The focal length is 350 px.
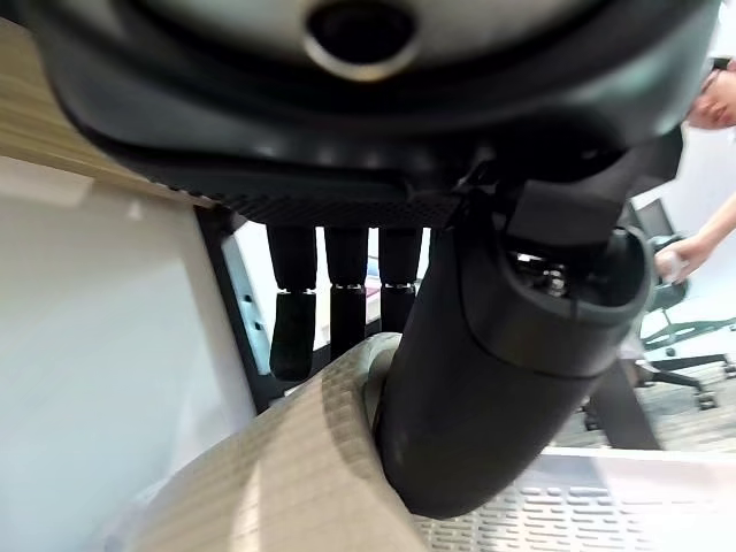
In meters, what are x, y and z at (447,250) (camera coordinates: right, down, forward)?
(0.011, -0.007, 0.063)

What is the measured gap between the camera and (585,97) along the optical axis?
4.4cm

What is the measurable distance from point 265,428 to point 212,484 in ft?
0.059

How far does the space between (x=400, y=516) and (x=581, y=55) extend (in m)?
0.086

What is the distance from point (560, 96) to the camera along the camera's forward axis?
0.144 ft

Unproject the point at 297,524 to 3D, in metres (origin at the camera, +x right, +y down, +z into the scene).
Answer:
(-0.019, 0.050, 0.075)

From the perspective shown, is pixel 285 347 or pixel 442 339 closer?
pixel 442 339

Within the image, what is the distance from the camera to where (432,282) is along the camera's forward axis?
0.066 metres

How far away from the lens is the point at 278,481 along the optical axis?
0.080m

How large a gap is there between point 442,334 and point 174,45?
57 mm

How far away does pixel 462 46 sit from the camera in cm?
4.2

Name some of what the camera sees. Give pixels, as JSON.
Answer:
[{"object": "slotted white sole", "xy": [598, 518]}, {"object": "office chair", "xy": [677, 327]}]

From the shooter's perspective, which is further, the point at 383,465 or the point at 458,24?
the point at 383,465

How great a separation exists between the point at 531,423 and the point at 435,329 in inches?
1.02

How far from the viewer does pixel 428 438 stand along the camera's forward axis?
7.6 centimetres

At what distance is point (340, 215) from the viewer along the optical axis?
0.076 metres

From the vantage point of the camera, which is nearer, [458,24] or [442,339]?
[458,24]

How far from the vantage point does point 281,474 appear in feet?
0.265
